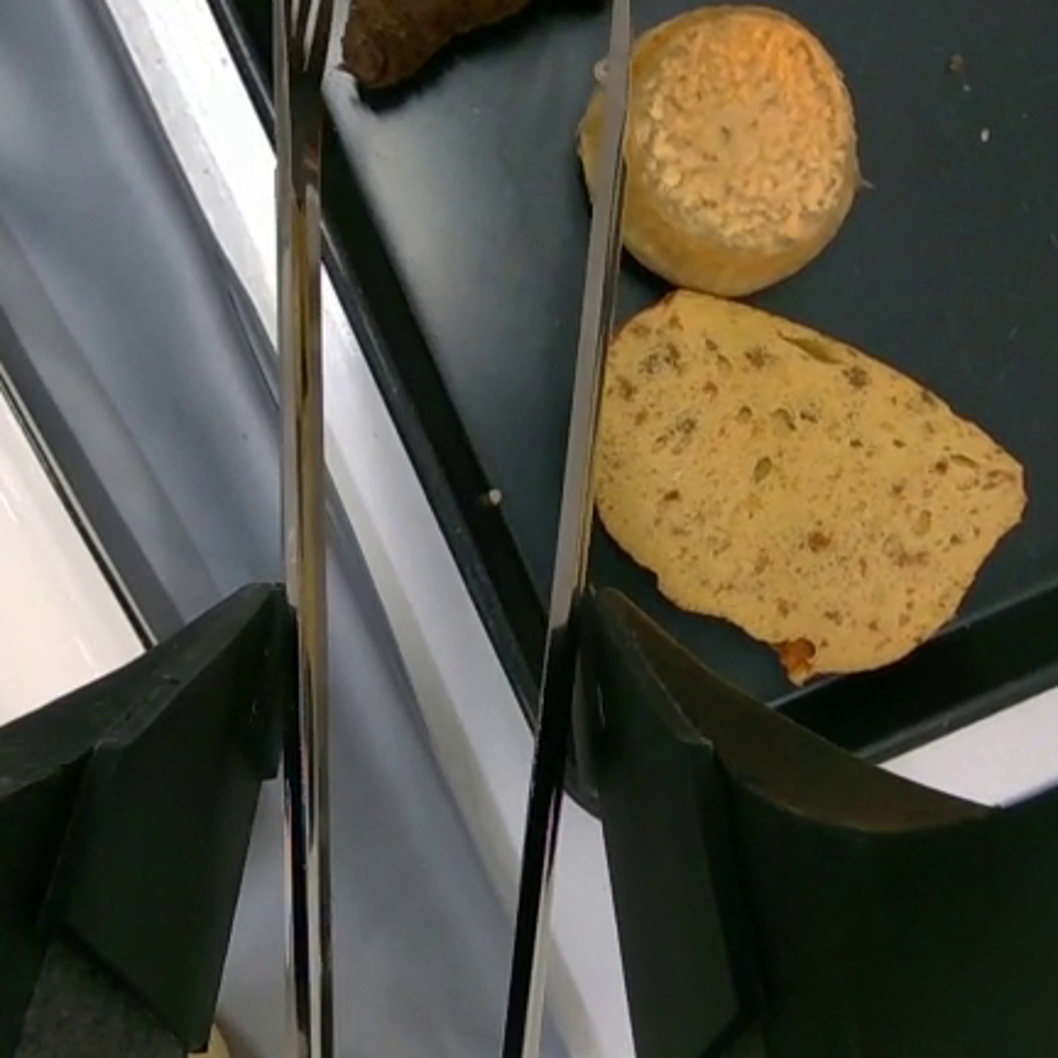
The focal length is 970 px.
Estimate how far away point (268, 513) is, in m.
0.24
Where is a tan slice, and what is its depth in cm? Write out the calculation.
Location: (802, 493)
Edge pixels: (607, 371), (961, 600)
Span in pixels = sqrt((961 - 607)**2 + (600 - 371)**2) = 422 px
True span ~ 10.8 cm
Distance = focal length * true span / span in pixels = 970 * 10.8 / 422 = 24.8 cm
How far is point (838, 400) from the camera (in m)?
0.24
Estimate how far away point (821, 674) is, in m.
0.27
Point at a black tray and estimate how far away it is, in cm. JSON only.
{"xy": [1029, 258], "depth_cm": 25.8}
